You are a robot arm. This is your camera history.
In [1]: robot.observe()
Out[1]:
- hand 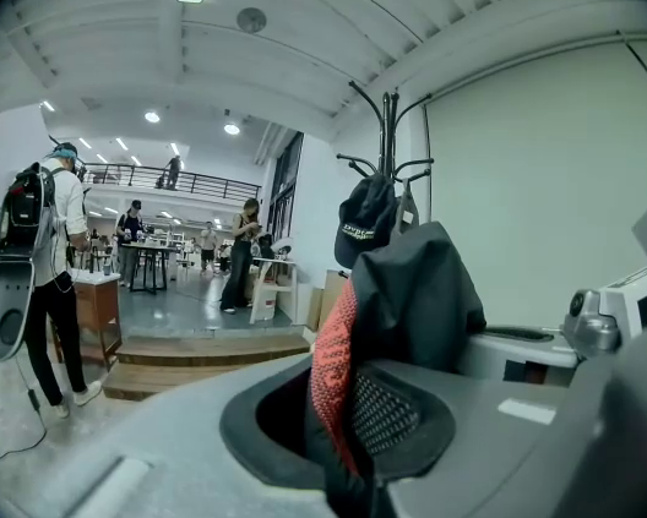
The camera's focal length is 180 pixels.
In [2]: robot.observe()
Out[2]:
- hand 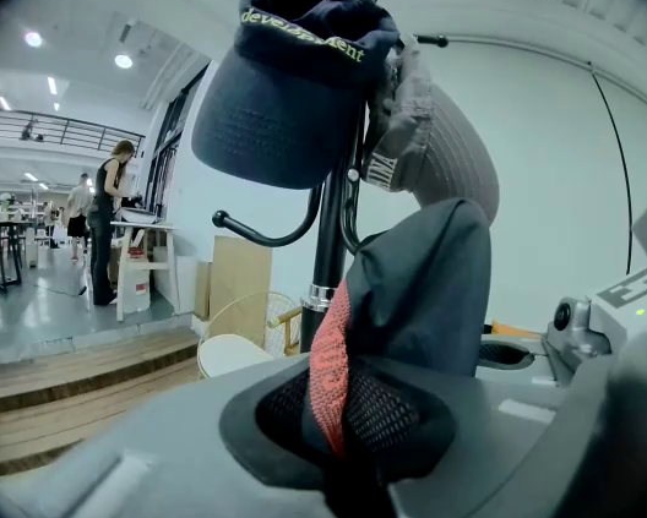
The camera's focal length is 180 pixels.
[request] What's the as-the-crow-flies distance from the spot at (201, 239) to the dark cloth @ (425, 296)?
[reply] Approximately 5.8 ft.
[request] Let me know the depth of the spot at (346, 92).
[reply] 0.3 ft, roughly.
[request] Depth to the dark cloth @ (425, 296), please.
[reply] Approximately 0.3 ft.
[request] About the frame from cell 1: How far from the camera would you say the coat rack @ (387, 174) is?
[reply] 1.7 ft or so.
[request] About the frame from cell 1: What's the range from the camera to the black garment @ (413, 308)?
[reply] The black garment @ (413, 308) sits about 0.3 ft away.
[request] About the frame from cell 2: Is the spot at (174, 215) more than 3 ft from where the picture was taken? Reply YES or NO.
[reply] YES.
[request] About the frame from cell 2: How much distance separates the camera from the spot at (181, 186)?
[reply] Estimated at 5.7 ft.
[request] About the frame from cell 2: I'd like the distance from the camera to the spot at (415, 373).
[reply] Roughly 0.2 ft.
